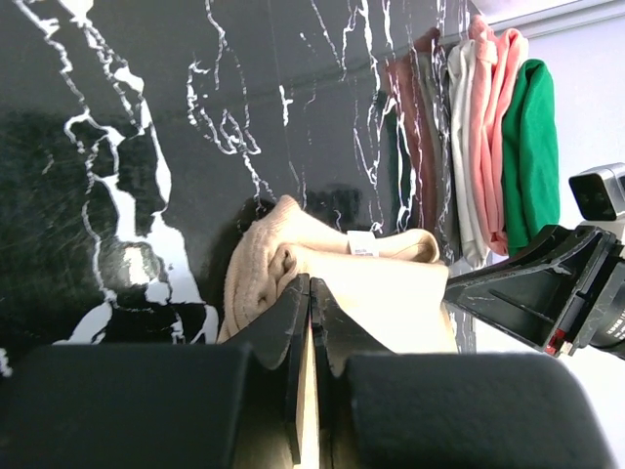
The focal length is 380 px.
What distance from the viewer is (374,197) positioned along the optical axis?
0.766 feet

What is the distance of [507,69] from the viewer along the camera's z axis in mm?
343

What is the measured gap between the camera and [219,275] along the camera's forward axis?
13.0 cm

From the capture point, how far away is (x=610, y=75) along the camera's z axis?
1.749ft

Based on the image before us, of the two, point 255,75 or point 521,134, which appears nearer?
point 255,75

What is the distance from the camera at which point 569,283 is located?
10.89 inches

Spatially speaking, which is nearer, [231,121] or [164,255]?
[164,255]

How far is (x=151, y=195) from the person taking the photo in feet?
0.355

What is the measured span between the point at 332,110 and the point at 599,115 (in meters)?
0.558

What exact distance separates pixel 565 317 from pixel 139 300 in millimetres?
297

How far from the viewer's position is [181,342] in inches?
4.61

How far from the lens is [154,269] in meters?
0.109

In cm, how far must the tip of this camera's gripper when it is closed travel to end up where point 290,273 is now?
1.4

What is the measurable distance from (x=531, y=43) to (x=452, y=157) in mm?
333

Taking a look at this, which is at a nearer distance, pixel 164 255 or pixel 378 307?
pixel 164 255

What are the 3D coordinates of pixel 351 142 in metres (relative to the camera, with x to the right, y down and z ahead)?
(0.020, -0.052, 0.207)

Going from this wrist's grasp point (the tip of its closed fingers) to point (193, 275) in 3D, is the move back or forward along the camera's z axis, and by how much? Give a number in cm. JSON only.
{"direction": "back", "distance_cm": 2.8}

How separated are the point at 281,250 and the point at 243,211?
0.020 meters

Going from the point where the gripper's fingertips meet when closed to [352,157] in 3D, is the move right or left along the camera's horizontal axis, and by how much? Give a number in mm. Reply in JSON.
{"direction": "right", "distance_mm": 23}

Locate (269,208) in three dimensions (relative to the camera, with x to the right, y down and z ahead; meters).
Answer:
(-0.018, -0.012, 0.151)

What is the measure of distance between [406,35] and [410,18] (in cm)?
1.9

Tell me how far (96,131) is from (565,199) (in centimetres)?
68.2

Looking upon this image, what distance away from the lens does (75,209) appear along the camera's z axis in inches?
3.59

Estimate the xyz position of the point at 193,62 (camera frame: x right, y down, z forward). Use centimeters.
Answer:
(-3.8, -5.6, 12.0)

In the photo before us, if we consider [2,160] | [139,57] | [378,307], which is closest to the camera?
[2,160]

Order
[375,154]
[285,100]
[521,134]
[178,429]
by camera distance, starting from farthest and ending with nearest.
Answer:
1. [521,134]
2. [375,154]
3. [285,100]
4. [178,429]

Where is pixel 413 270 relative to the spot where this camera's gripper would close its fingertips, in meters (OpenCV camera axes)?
(0.061, 0.000, 0.078)
